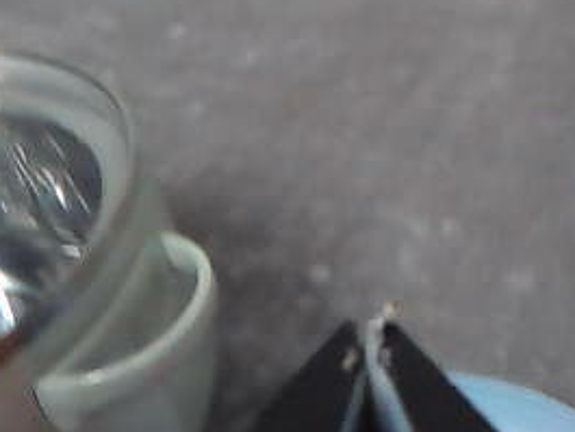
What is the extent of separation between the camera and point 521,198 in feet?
1.68

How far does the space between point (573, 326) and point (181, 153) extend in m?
0.27

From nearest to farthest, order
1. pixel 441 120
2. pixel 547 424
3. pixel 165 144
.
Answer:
pixel 547 424 < pixel 441 120 < pixel 165 144

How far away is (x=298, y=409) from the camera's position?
0.10 meters

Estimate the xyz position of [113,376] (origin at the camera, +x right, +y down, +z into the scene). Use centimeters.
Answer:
(-5.2, 4.8, 30.5)

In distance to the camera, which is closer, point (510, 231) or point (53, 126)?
point (53, 126)

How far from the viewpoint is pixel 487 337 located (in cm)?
44.5

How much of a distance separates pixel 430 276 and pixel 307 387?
0.38 metres

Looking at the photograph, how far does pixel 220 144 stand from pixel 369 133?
94mm

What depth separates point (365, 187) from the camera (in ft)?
1.80

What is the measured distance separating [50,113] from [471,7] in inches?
14.16

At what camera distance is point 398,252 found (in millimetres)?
501

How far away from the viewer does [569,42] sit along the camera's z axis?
620mm

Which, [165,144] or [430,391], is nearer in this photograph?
[430,391]

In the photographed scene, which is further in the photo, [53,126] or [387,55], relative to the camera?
[387,55]

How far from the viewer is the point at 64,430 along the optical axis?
32.0 centimetres

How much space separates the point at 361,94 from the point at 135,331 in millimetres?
323

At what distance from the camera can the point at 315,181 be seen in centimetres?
56.1

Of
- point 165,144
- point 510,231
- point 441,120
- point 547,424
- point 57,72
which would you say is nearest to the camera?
point 547,424

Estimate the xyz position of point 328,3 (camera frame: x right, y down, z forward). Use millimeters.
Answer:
(31, -161, 731)

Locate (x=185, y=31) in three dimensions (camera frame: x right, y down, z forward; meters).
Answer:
(-0.077, -0.139, 0.739)

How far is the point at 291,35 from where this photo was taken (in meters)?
0.70

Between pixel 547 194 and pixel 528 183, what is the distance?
14mm
